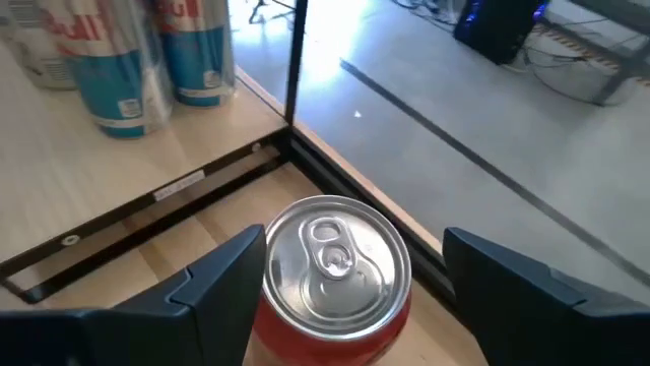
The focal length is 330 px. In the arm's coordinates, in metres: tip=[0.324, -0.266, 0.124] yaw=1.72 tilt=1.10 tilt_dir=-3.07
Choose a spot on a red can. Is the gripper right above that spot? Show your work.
Red can: at (335, 266)
Where the gripper would land: (356, 258)
Offset right in the picture ≈ -0.008 m
Offset up in the picture ≈ -0.004 m
Picture right, in the arm's axes = (cos(yaw), sin(yaw)) = (cos(1.72), sin(1.72)) = (-0.149, 0.989)
Picture up, in the arm's axes = (-sin(yaw), cos(yaw)) = (-0.989, -0.149)
Move = offset right × picture right + offset up × picture up = -0.008 × (-0.149, 0.989) + (-0.004) × (-0.989, -0.149) = (0.005, -0.007) m
Goal = tip + move = (0.324, -0.266) + (0.005, -0.007) = (0.329, -0.273) m
Distance to move = √(0.005² + (-0.007)²) = 0.009 m
Lined up (within 0.02 m)? 0.009 < 0.02, so yes
